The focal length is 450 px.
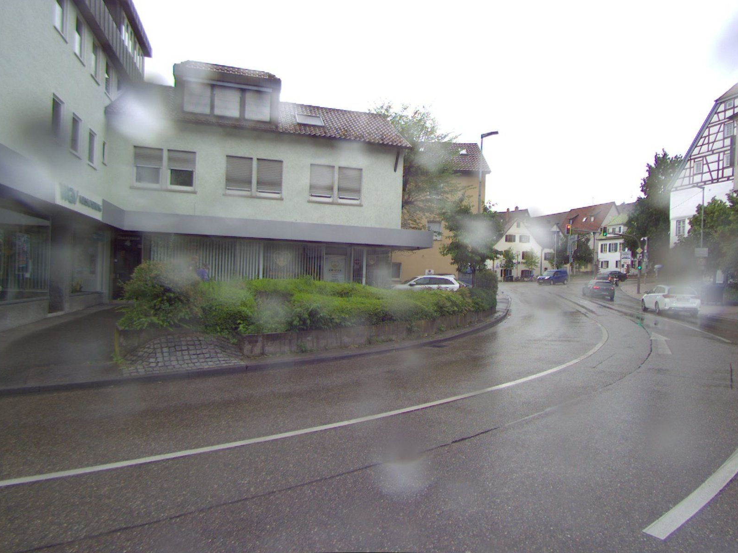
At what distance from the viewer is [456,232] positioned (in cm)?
1707

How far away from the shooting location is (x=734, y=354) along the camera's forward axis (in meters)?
9.23

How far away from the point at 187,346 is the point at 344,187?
1196 cm

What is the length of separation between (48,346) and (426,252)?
85.2 ft

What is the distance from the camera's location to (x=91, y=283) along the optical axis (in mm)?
16314

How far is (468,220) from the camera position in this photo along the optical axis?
56.3ft

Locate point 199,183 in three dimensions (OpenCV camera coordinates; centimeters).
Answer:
(-643, -340, 1735)

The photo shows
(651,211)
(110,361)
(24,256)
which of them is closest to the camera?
(110,361)

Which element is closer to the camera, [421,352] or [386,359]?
[386,359]

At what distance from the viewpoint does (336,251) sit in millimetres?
19570

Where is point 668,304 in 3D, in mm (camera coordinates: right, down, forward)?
(14634, 1322, 22141)

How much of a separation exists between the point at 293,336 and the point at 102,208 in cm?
835

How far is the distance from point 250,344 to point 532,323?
33.5 ft

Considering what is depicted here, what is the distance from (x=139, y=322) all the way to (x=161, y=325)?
0.35 m

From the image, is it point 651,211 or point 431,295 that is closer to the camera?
point 431,295

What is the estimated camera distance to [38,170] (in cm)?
951

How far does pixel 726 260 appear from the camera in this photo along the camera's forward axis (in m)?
30.2

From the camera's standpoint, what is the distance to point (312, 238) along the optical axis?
18306 mm

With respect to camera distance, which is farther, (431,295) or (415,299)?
(431,295)

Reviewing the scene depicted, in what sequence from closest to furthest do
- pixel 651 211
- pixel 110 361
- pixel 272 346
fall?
pixel 110 361
pixel 272 346
pixel 651 211

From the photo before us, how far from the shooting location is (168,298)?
336 inches

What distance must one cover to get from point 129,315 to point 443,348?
8717 mm

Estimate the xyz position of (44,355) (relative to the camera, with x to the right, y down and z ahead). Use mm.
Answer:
(-5629, 1331, 7886)
